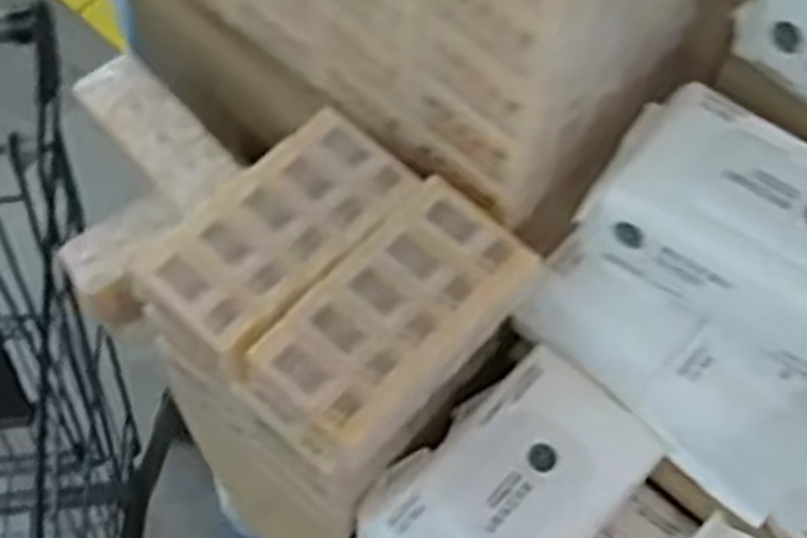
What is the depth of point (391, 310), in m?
0.635
